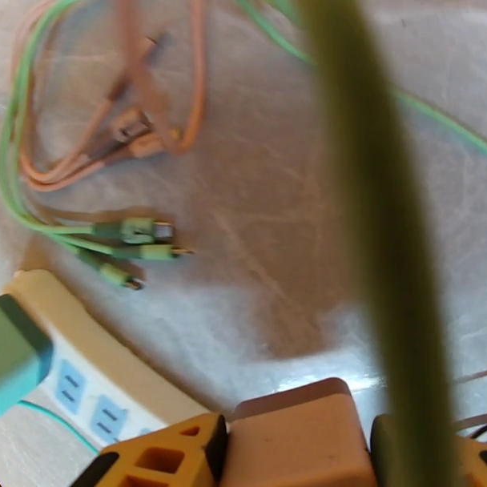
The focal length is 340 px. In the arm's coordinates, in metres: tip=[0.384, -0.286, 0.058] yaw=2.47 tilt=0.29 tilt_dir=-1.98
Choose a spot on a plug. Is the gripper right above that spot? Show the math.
Plug: pixel (130, 231)
Going straight down, the gripper lands at: (302, 421)
Offset right in the image ≈ -0.072 m
Offset up in the image ≈ 0.050 m
Image right, in the arm's axes = (cos(yaw), sin(yaw)) = (cos(2.47), sin(2.47)) = (-0.783, 0.622)
Image up, in the arm's axes = (-sin(yaw), cos(yaw)) = (-0.622, -0.783)
Move = offset right * image right + offset up * image up = -0.072 * (-0.783, 0.622) + 0.050 * (-0.622, -0.783) = (0.025, -0.084) m
Target = tip + move = (0.384, -0.286) + (0.025, -0.084) = (0.409, -0.370) m
Distance to move = sqrt(0.025^2 + (-0.084)^2) = 0.088 m
Lined up (within 0.02 m)? 0.088 >= 0.02, so no
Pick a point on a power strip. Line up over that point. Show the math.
Power strip: pixel (108, 392)
Going straight down, the gripper lands at: (302, 421)
Offset right in the image ≈ -0.083 m
Offset up in the image ≈ -0.016 m (measured in the arm's xy plane; from this camera angle, the point appears above the landing spot)
Image right, in the arm's axes = (cos(yaw), sin(yaw)) = (cos(2.47), sin(2.47)) = (-0.783, 0.622)
Image up, in the arm's axes = (-sin(yaw), cos(yaw)) = (-0.622, -0.783)
Move = offset right * image right + offset up * image up = -0.083 * (-0.783, 0.622) + (-0.016) * (-0.622, -0.783) = (0.075, -0.039) m
Target = tip + move = (0.384, -0.286) + (0.075, -0.039) = (0.459, -0.325) m
Distance to move = sqrt(0.075^2 + (-0.039)^2) = 0.085 m
Lined up before moving (within 0.02 m)? 0.085 >= 0.02, so no
